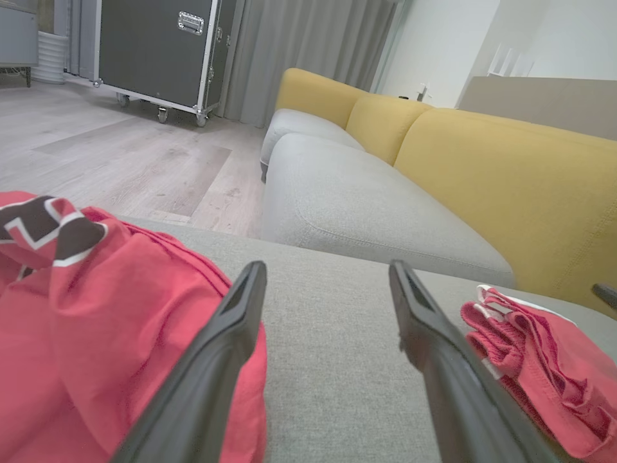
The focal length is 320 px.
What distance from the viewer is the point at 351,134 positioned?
2429mm

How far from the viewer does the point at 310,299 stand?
29.6 cm

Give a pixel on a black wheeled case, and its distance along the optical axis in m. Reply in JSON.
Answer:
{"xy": [158, 51], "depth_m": 2.163}

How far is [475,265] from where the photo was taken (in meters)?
0.662

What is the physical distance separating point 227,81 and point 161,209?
2.525 meters

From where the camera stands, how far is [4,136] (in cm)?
138.1

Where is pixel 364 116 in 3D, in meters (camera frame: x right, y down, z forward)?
(0.399, -0.819, 2.259)

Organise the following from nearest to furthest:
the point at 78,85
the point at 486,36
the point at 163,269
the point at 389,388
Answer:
1. the point at 163,269
2. the point at 389,388
3. the point at 486,36
4. the point at 78,85

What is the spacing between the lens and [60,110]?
195.3 centimetres

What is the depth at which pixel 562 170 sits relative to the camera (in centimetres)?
71.3

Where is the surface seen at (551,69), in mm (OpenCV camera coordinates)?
(1203, -810, 1486)

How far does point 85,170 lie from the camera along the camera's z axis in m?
1.307

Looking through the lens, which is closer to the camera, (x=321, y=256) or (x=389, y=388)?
(x=389, y=388)

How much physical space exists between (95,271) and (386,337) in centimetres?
22.3

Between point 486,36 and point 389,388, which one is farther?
point 486,36

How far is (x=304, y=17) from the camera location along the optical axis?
309.9 centimetres

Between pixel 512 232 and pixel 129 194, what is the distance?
51.32 inches

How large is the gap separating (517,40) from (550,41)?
6.39 inches
